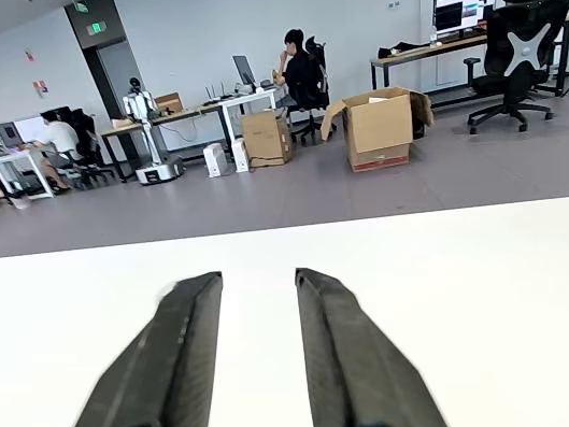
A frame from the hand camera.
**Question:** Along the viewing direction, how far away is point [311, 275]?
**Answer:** 8.6 cm.

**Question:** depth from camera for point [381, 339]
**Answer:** 6.3 cm.

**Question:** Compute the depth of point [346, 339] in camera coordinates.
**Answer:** 6.2 cm.

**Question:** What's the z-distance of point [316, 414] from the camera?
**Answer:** 6.5 cm.

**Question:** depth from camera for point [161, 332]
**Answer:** 6.2 cm.

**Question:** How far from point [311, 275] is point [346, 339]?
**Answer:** 2.6 cm.

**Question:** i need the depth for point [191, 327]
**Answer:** 6.4 cm.

